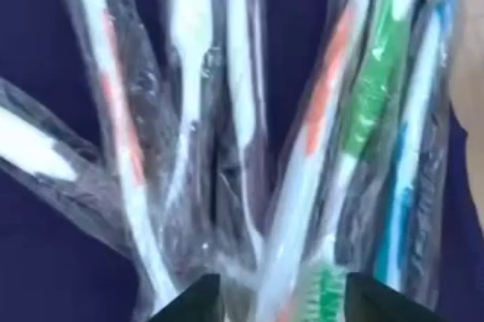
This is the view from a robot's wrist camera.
* **the toothbrush at (322, 287) lateral displacement:** 13 millimetres to the right.
* **the toothbrush at (322, 287) depth estimate:** 130 millimetres.
